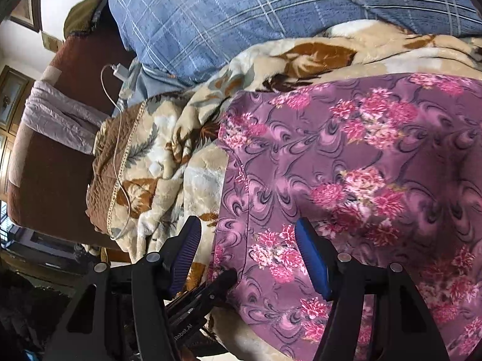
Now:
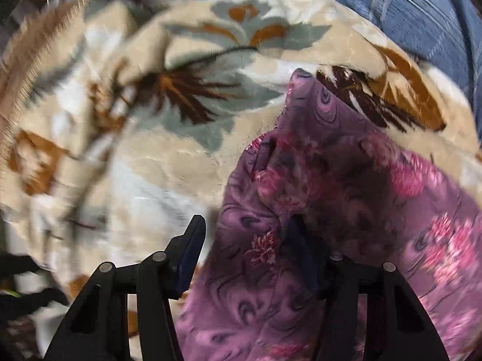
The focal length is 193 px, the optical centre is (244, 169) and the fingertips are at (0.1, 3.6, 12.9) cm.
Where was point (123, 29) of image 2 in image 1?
[174, 113]
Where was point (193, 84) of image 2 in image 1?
[215, 126]
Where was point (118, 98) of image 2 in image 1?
[184, 147]
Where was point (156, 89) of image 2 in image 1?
[200, 136]
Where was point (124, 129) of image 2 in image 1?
[190, 160]
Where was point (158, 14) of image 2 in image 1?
[188, 99]
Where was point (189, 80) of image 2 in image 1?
[213, 125]
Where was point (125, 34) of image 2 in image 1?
[176, 115]
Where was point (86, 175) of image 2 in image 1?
[173, 187]
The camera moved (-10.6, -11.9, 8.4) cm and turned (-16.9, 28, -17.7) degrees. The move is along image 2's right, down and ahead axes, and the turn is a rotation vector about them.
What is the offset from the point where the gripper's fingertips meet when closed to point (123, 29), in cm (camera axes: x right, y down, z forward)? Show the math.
Match in image 1: (174, 113)
Lens distortion: too large to triangulate
Estimated depth ≈ 13.6 cm
Right of the camera ≈ -13.2 cm
Down from the camera ≈ -15.4 cm
Offset = (right, down, depth) − fingertips = (-13.2, -15.4, 13.6) − (0.1, 3.6, 12.9) = (-13.3, -19.0, 0.7) cm
Between the fingers? no
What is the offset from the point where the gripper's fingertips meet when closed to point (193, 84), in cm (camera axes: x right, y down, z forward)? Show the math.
Match in image 1: (215, 126)
Lens distortion: too large to triangulate
Estimated depth ≈ 14.6 cm
Right of the camera ≈ -4.3 cm
Down from the camera ≈ -7.2 cm
Offset = (right, down, depth) − fingertips = (-4.3, -7.2, 14.6) − (0.1, 3.6, 12.9) = (-4.4, -10.8, 1.7) cm
Between the fingers? no
